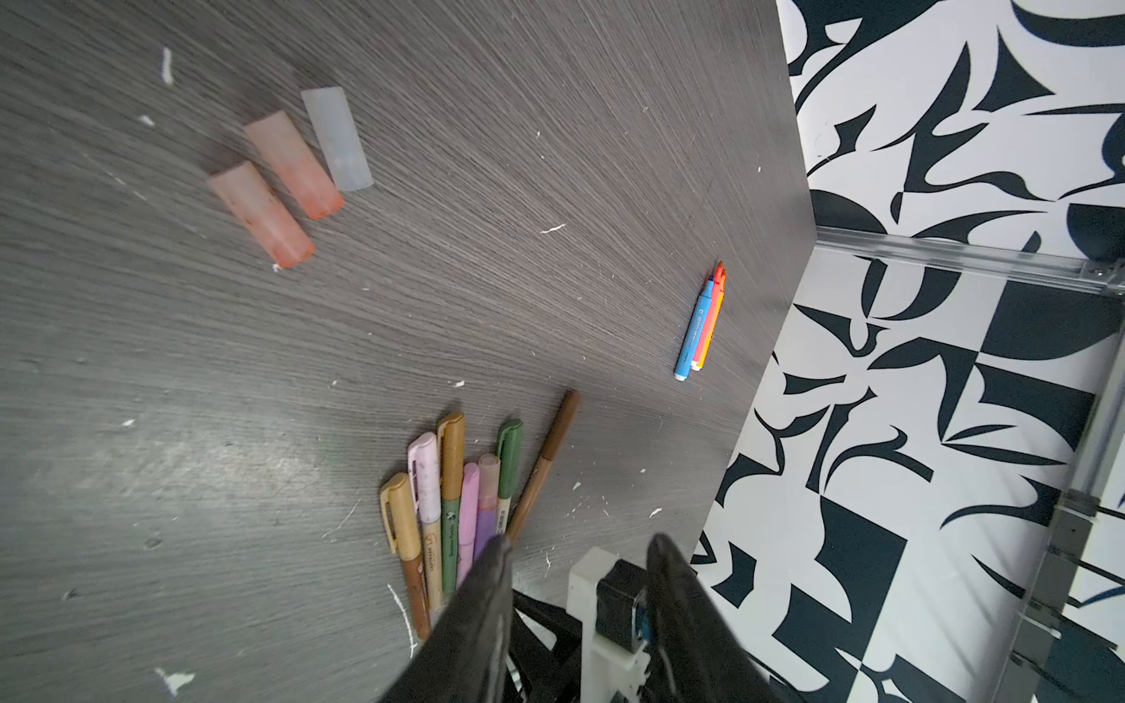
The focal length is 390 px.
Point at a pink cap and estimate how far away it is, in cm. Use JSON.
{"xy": [240, 186], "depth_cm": 14.2}
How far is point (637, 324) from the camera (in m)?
0.39
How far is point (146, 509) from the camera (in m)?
0.16
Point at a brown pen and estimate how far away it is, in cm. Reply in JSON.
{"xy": [396, 499], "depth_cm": 23.1}
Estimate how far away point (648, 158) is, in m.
0.33
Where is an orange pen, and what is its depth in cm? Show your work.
Location: (720, 272)
Edge pixels: (698, 369), (723, 266)
Apparent size = sqrt((723 - 698)^2 + (369 - 266)^2) = 106 px
Physical size ≈ 12.4 cm
Distance = focal length * physical size / apparent size = 390 * 12.4 / 106 = 45.6 cm
